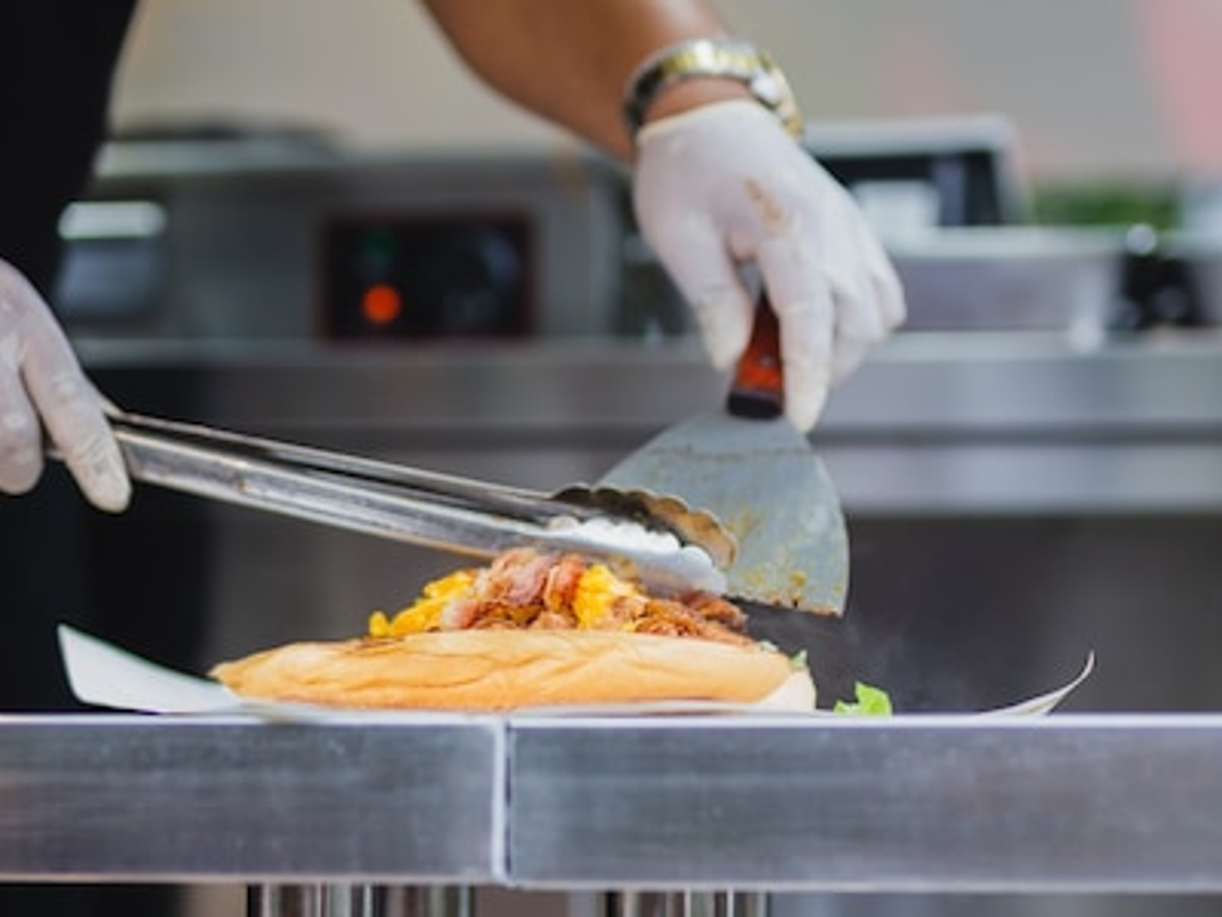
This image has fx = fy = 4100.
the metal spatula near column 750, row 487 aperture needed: 0.1 metres
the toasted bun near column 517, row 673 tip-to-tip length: 0.2 metres
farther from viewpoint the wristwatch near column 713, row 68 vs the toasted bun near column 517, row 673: the wristwatch
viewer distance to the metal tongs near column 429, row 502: 1.4 metres
